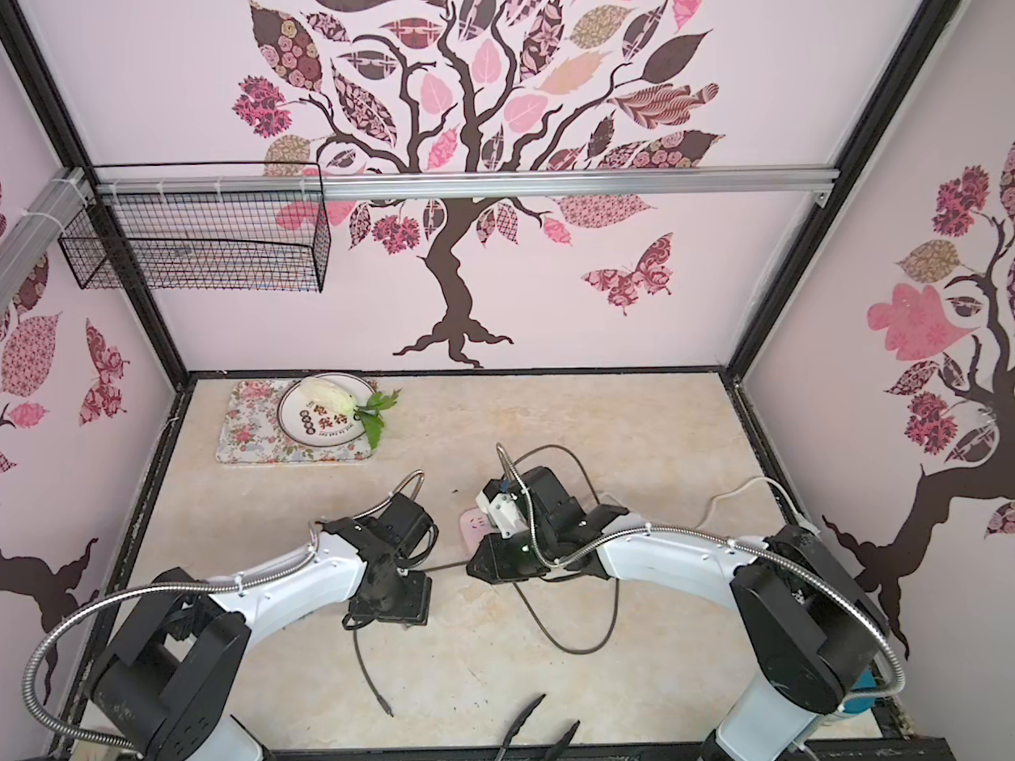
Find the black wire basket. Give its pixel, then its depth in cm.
(197, 218), 94.9 cm
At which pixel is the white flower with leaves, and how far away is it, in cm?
(334, 392), 112.6 cm
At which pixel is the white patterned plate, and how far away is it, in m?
(319, 410), 1.158 m
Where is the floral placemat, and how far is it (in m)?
(251, 432), 1.133 m
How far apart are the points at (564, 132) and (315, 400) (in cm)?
64.4
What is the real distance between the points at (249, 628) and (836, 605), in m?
0.448
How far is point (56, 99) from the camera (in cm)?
82.5
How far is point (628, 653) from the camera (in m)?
0.869
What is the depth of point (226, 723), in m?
0.556
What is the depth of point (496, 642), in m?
0.879
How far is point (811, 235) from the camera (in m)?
1.010
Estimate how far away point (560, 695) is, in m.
0.831
